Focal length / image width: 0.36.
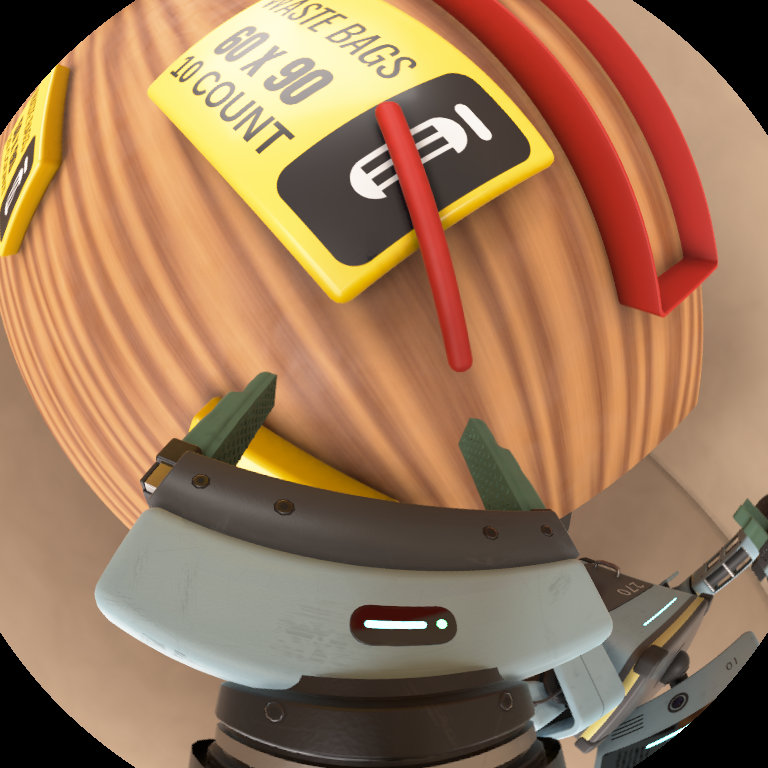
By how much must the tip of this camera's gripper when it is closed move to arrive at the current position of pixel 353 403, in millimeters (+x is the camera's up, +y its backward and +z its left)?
(-2, -93, 21)

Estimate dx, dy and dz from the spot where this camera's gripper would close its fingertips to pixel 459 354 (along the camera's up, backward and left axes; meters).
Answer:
(0.034, -0.009, -0.051)

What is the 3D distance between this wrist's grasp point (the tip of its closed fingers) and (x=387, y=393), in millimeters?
91

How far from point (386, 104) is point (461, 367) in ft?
0.554

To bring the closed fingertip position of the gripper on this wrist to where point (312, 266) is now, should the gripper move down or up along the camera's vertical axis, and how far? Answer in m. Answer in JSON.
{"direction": "up", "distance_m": 0.087}

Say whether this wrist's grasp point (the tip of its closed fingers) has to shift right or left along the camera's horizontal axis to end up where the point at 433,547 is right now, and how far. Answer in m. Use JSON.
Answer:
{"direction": "right", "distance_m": 0.017}

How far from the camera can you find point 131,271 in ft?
0.588

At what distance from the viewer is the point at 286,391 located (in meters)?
0.238

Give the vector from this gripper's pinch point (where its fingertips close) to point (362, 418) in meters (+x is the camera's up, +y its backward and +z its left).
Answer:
(-0.016, -0.099, 0.014)

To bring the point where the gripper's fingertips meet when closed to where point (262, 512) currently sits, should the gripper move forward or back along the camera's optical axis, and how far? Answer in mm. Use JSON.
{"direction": "back", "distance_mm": 102}

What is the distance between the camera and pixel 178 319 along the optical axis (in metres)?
0.205

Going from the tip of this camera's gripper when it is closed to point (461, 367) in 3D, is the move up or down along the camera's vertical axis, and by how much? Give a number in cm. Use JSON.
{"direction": "up", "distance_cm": 2.6}

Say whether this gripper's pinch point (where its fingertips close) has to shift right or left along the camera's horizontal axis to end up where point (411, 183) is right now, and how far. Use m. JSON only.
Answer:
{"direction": "right", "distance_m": 0.021}

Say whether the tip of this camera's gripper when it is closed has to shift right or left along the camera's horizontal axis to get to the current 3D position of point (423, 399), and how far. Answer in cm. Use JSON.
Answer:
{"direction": "right", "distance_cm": 4.2}

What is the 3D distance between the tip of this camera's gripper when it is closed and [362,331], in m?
0.090

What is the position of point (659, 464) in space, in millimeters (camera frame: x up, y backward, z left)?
(-466, -972, -1594)

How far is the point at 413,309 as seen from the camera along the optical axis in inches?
8.41

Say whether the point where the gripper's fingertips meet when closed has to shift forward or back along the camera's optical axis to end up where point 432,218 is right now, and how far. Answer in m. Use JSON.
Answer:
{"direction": "back", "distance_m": 0.023}
